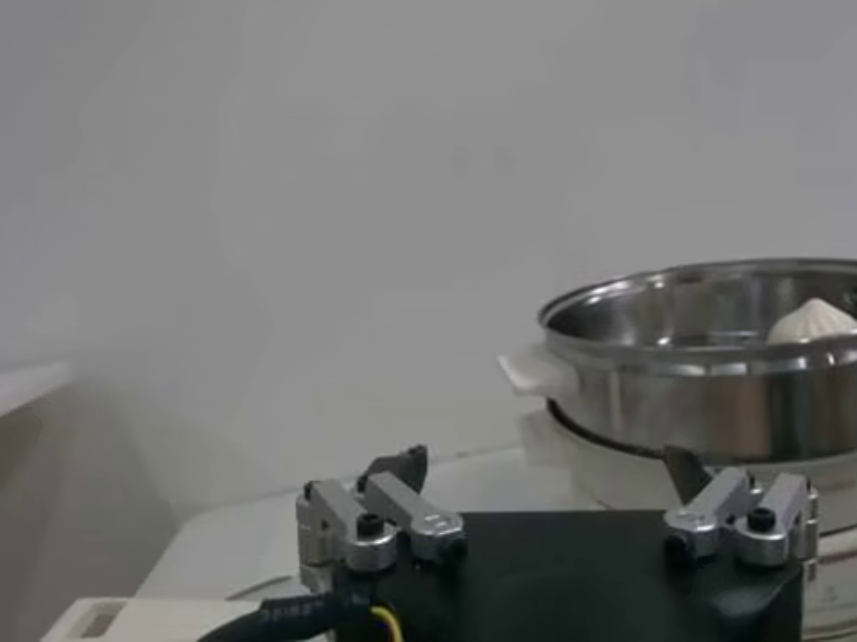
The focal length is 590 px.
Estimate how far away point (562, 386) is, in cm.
41.0
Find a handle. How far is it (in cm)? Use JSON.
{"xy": [540, 377], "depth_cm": 41.6}
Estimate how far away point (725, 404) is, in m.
0.344
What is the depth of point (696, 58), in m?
0.711
